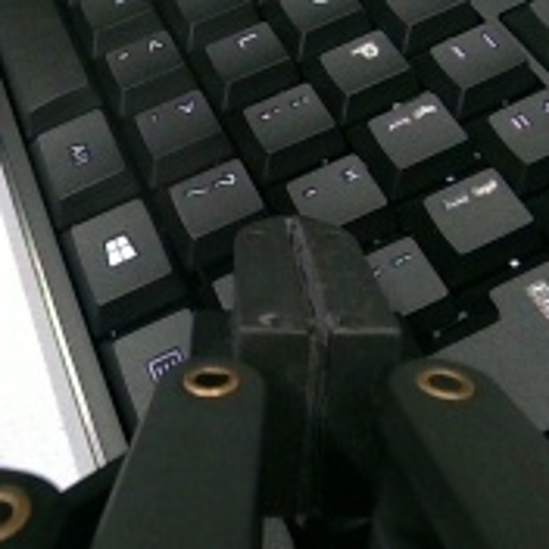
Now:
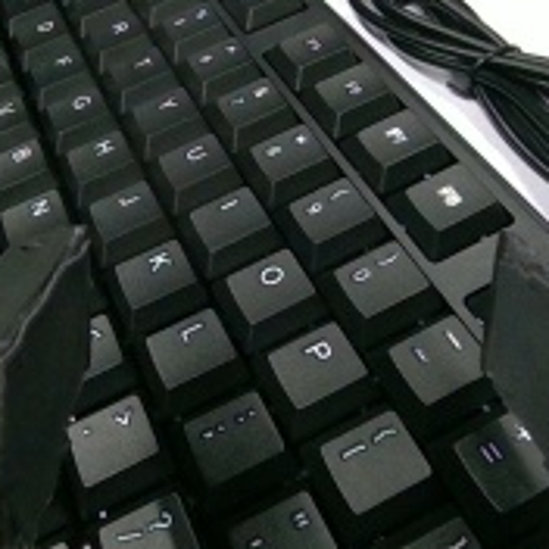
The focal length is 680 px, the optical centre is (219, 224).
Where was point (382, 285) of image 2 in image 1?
[423, 2]
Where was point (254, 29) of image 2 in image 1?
out of view
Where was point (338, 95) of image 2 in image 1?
out of view
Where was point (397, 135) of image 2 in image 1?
out of view
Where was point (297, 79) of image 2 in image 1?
out of view
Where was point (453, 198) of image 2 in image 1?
out of view
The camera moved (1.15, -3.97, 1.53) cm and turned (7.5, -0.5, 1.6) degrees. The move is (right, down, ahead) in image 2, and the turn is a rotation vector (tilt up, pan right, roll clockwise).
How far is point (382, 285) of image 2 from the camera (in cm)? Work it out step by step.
In image 1: (423, 2)
Lens distortion: small
Without the rotation = (423, 2) rotated by (-7.5, 0.5, -1.6) degrees = (418, 91)
Disparity in y = 91 - 285 = -194 px
Pixels from centre = 91 - 224 = -133 px
Depth = (focal length * move down - pixels from centre * move ahead) / disparity = (680 * (-3.97) - (-133) * 1.53) / (-194) = (-2699.6 - (-203.49)) / (-194) = -2496.11 / (-194) = 12.9 cm
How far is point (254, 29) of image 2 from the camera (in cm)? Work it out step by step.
In image 1: out of view, so can't triangulate
Estimated depth ~ 18.3 cm
